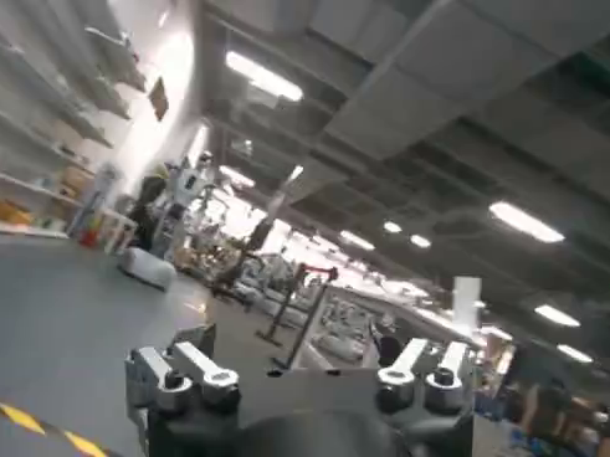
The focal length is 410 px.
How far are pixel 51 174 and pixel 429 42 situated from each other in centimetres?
351.1

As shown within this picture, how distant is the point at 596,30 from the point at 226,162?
6147 millimetres

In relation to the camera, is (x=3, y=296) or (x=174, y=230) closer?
(x=3, y=296)

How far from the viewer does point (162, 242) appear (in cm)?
493.7

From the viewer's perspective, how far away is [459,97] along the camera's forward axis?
4.215m

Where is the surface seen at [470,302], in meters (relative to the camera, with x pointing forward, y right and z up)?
(2.059, 0.805, -0.362)

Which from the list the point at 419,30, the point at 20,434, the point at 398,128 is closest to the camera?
the point at 20,434

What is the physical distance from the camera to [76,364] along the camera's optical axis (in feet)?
4.867

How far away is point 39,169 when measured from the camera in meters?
3.200

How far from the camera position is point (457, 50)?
11.971ft

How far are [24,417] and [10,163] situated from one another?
249.3 centimetres

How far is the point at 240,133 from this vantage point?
7764 mm

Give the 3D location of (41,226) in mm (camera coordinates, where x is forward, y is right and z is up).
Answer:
(3627, -2435, 19)

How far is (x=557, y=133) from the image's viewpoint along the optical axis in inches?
179.60

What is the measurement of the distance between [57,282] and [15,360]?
56.16 inches

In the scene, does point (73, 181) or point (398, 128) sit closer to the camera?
point (73, 181)

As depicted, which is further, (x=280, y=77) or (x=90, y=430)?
(x=280, y=77)

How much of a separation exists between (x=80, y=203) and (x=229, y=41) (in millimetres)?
3320

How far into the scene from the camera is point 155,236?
4.898 metres

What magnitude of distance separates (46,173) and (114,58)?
1.131 metres

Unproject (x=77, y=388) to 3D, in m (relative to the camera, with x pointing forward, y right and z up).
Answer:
(1.298, -0.754, -0.528)

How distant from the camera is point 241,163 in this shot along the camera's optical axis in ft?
26.164

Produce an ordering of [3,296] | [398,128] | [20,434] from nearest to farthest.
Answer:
[20,434], [3,296], [398,128]
